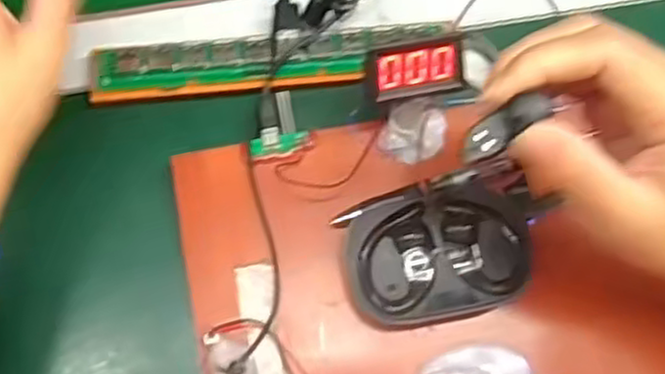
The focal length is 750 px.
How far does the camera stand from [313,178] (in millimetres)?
394

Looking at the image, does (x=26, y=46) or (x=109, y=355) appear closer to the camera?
(x=26, y=46)

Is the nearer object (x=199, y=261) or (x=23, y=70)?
(x=23, y=70)

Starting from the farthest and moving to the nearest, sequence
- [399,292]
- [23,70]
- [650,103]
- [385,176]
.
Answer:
1. [385,176]
2. [399,292]
3. [23,70]
4. [650,103]

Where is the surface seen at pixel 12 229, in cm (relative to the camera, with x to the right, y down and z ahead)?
(-17.5, 2.4, 41.2)

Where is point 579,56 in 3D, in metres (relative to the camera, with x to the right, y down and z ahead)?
(0.083, -0.044, 0.253)

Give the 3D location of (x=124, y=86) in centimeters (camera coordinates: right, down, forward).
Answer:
(-11.1, -5.4, 40.2)

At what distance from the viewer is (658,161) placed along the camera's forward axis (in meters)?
0.267

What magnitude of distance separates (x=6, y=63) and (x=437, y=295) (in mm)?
215

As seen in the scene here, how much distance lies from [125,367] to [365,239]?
136 millimetres

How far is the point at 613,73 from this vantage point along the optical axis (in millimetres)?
253

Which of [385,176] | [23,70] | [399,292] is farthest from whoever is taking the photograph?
[385,176]

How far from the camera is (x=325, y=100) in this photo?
418 millimetres

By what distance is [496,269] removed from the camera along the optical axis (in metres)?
0.354

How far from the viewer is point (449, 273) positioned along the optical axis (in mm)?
354

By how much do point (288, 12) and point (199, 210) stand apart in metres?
0.118

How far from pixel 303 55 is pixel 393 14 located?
0.060m

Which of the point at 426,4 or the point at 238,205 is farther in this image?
the point at 426,4

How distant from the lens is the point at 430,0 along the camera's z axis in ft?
1.399

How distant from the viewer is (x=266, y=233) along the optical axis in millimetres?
380

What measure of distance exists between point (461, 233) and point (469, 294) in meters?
0.030

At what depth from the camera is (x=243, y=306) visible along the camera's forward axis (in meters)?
0.373

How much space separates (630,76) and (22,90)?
0.241 metres
